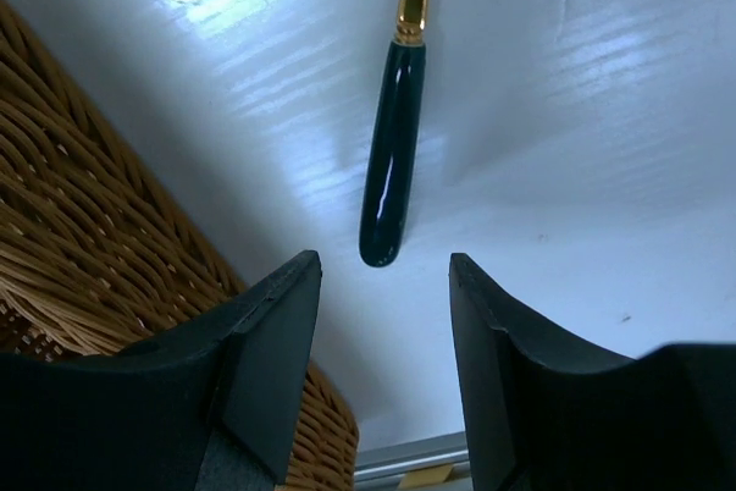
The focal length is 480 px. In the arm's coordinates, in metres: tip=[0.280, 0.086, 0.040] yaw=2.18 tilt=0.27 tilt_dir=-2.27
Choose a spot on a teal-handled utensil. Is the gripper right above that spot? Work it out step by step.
Teal-handled utensil: at (392, 158)
Where the gripper would land: (388, 224)
Gap right in the picture ≈ 0.001 m
Gap up in the picture ≈ 0.026 m
Picture right, in the arm's axes = (cos(yaw), sin(yaw)) = (cos(2.18), sin(2.18)) = (-0.572, 0.820)
Picture up, in the arm's axes = (-sin(yaw), cos(yaw)) = (-0.820, -0.572)
Move = gap right × picture right + gap up × picture up = 0.001 × (-0.572, 0.820) + 0.026 × (-0.820, -0.572) = (-0.022, -0.014) m
Goal = tip + move = (0.280, 0.086) + (-0.022, -0.014) = (0.258, 0.072) m
Distance to move = √((-0.022)² + (-0.014)²) = 0.026 m
Lined up (within 0.02 m)? 0.026 ≥ 0.02, so no
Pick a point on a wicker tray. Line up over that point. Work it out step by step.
Wicker tray: at (106, 265)
Where the gripper would land: (388, 224)
Gap right in the picture ≈ -0.078 m
Gap up in the picture ≈ 0.008 m, ignoring height (the point only appears below the landing spot because of the viewpoint)
Picture right, in the arm's axes = (cos(yaw), sin(yaw)) = (cos(2.18), sin(2.18)) = (-0.572, 0.820)
Picture up, in the arm's axes = (-sin(yaw), cos(yaw)) = (-0.820, -0.572)
Move = gap right × picture right + gap up × picture up = -0.078 × (-0.572, 0.820) + 0.008 × (-0.820, -0.572) = (0.038, -0.069) m
Goal = tip + move = (0.280, 0.086) + (0.038, -0.069) = (0.318, 0.017) m
Distance to move = √(0.038² + (-0.069)²) = 0.079 m
Lined up before the move (within 0.02 m)? 0.079 ≥ 0.02, so no
